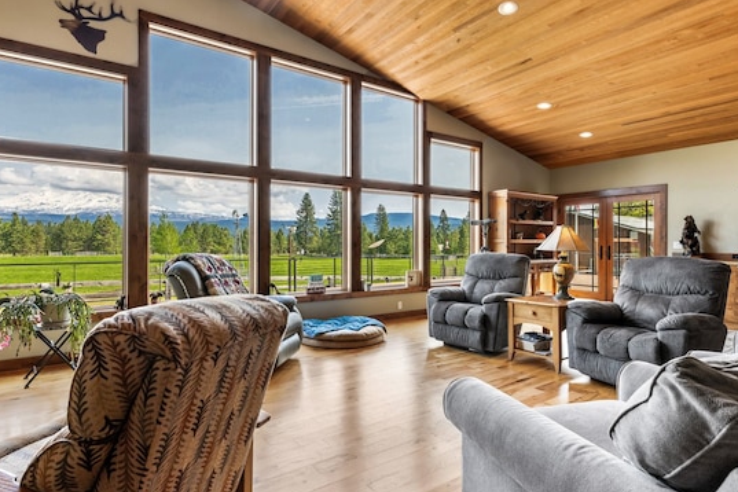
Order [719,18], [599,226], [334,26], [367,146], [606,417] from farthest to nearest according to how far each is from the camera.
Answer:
[599,226], [367,146], [334,26], [719,18], [606,417]

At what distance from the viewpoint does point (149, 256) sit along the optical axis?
15.0 ft

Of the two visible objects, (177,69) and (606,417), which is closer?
(606,417)

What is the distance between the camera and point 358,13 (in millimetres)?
4981

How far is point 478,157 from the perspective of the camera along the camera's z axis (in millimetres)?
7523

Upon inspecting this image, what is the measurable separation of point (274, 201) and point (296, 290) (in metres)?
1.19

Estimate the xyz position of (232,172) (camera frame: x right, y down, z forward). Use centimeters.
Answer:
(-160, -87, 511)

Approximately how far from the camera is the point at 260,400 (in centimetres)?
117

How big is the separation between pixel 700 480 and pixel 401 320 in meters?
5.48

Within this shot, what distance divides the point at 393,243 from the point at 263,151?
2.36 meters

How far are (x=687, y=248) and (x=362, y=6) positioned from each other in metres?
5.64

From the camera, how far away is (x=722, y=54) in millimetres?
4579

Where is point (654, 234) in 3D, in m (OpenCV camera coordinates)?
(4.57, -0.19, 7.13)

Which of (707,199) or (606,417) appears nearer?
(606,417)

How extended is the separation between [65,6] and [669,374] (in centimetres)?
536

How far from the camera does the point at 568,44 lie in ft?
15.9

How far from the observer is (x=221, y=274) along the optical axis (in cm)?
407

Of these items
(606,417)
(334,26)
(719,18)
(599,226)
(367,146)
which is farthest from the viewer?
(599,226)

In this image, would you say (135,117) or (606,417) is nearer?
(606,417)

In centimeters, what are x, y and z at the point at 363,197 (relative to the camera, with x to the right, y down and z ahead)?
(-8, -70, 624)

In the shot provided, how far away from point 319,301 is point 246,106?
261cm

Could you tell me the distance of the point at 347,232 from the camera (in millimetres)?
6130

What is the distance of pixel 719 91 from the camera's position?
5198 mm
